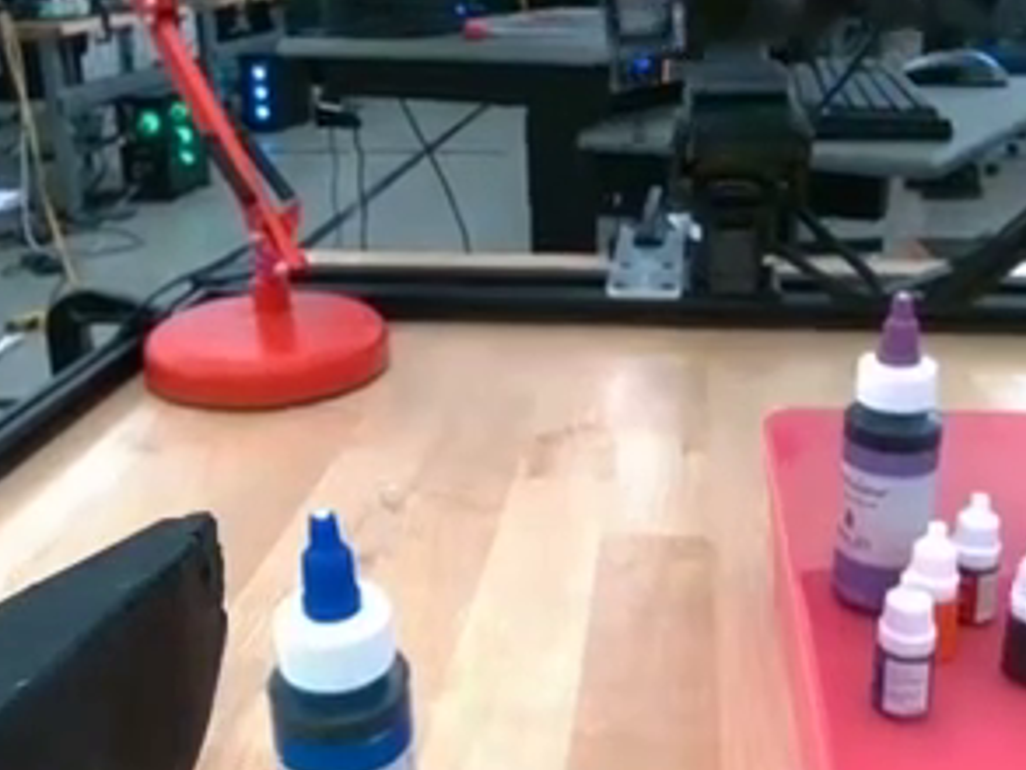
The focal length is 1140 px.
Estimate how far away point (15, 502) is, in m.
0.542
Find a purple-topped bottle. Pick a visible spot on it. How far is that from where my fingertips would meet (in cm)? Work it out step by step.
Where the fingertips would meet: at (622, 535), depth: about 11.0 cm
Purple-topped bottle: at (894, 456), depth: about 40.4 cm
Forward = object depth - fingertip depth = 40.4 - 11.0 = 29.4 cm
Right of the fingertips: about 12.5 cm
Down from the fingertips: about 2.4 cm
Distance = sqrt(forward^2 + right^2 + down^2) = sqrt(29.4^2 + 12.5^2 + 2.4^2) = 32.0 cm
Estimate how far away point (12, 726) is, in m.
0.069
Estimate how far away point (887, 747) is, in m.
0.366
